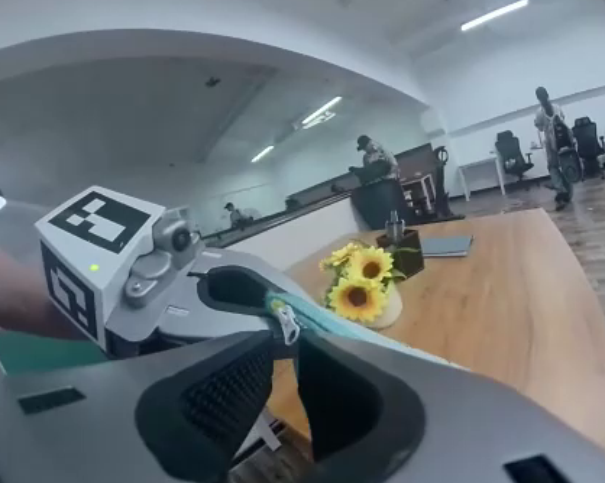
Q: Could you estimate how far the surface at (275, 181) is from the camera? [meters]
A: Approx. 5.150 meters
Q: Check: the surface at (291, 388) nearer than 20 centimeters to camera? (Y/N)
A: N
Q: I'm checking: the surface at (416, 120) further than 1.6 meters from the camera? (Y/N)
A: Y
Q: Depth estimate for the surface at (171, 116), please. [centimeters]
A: Approx. 263.9 centimeters
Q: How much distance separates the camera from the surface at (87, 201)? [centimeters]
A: Approx. 11.1 centimeters
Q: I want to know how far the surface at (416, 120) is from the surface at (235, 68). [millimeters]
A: Approx. 3655 millimeters
